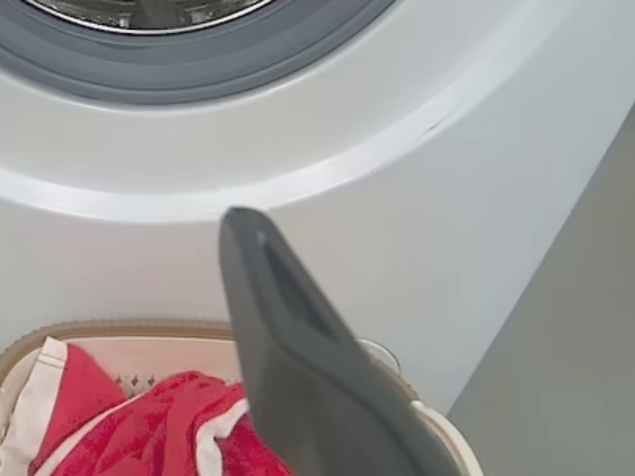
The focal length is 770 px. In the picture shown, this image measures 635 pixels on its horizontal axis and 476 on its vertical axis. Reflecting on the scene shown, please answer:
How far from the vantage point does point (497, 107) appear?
1.642 feet

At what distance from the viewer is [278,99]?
491 mm

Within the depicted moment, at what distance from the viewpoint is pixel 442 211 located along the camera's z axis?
0.532 metres

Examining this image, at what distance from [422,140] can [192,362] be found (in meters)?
0.220

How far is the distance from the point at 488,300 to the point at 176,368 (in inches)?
8.58

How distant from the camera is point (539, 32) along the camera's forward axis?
1.545 feet

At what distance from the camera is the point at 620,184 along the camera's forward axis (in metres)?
1.171

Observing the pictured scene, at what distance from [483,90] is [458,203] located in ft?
0.249

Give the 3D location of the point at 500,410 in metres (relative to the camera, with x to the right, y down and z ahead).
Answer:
(0.155, 0.152, 0.773)

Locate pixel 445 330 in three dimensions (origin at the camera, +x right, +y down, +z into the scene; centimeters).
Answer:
(8.6, 6.4, 59.9)

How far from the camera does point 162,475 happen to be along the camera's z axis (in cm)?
45.4

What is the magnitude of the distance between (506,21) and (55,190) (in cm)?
29.5

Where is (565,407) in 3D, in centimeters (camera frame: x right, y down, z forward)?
(21.8, 15.3, 81.2)

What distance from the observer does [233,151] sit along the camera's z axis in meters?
0.508

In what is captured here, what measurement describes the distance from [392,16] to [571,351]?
0.515 meters

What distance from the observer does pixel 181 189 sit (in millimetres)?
516

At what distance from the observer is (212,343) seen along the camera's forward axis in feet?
1.824

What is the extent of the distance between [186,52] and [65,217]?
0.450 ft
